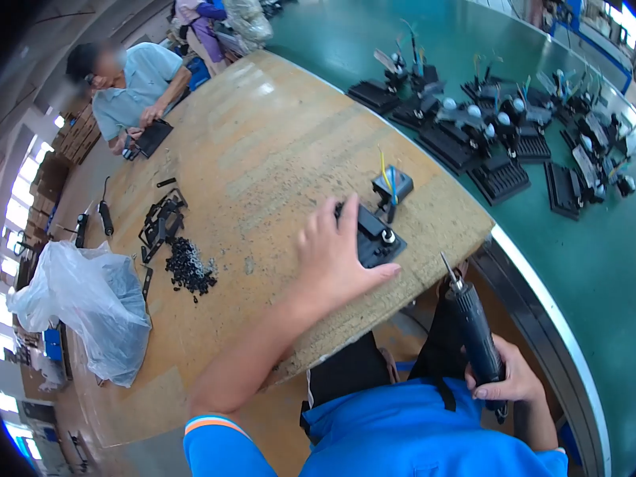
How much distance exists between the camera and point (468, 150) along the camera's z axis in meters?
0.327

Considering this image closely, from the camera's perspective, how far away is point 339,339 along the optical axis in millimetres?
273

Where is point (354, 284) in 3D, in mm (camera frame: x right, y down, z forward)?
(38, 48, 250)

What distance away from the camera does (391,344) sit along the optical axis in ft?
3.040

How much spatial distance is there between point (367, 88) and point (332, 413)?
637 mm

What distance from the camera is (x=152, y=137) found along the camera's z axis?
60.2cm

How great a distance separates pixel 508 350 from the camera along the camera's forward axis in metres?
0.195

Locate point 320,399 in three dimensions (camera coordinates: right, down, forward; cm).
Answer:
(0.0, 32.6, 41.8)

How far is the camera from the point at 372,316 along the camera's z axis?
0.896ft

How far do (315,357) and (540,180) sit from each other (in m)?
0.474

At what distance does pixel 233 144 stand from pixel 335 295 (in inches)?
16.05

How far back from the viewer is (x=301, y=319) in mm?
234

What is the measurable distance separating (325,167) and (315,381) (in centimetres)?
41.4

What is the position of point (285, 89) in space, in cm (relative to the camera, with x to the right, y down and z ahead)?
(-8.4, -35.9, 50.8)

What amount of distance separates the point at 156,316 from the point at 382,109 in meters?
0.586

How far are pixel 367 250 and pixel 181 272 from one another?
32.0 centimetres

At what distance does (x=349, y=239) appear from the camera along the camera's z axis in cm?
26.5

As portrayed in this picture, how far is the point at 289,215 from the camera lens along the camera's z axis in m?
0.361
